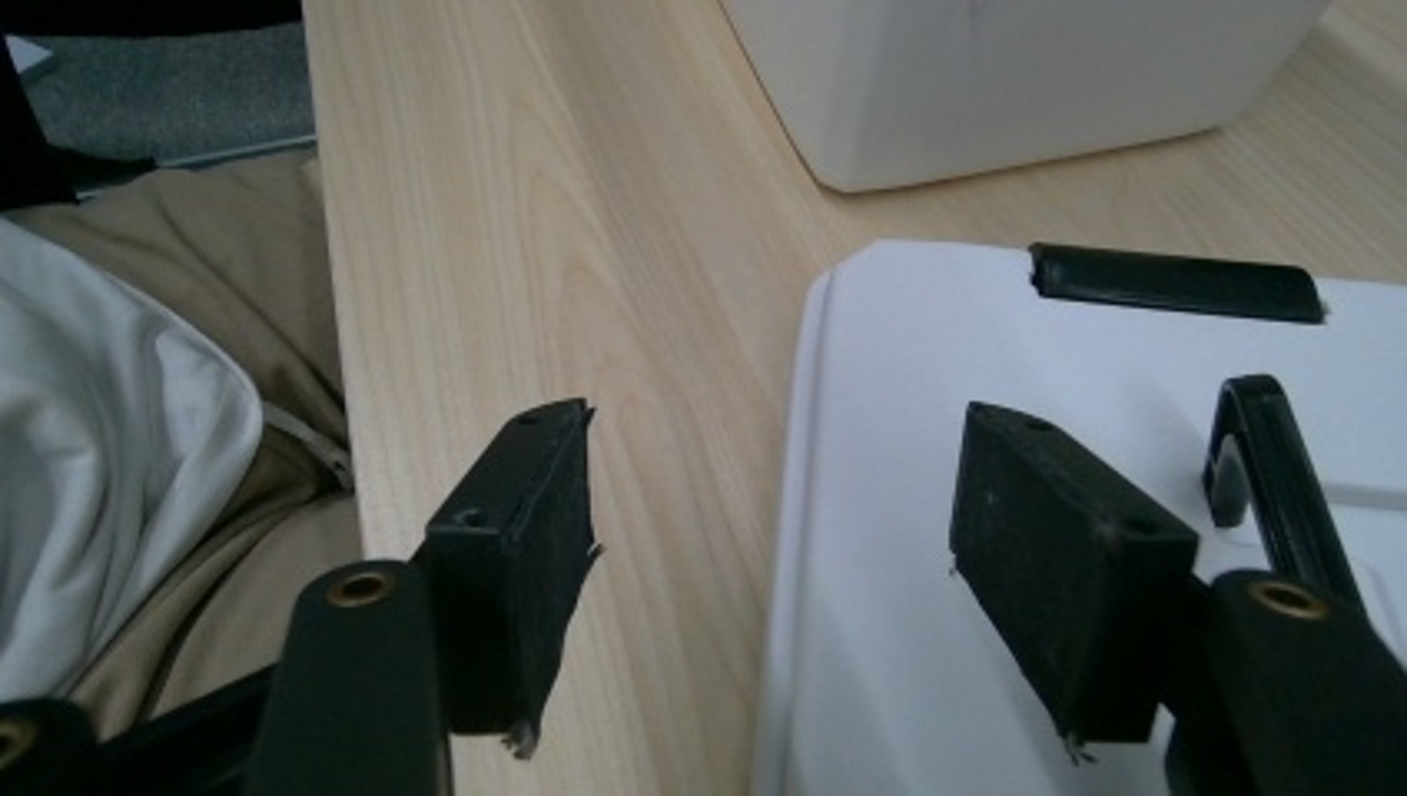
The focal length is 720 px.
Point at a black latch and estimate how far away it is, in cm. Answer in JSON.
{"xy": [1173, 280], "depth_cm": 18.2}
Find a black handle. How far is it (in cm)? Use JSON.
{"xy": [1262, 456], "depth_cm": 11.4}
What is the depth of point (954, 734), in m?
0.129
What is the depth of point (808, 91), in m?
0.220
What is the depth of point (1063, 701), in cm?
7.7
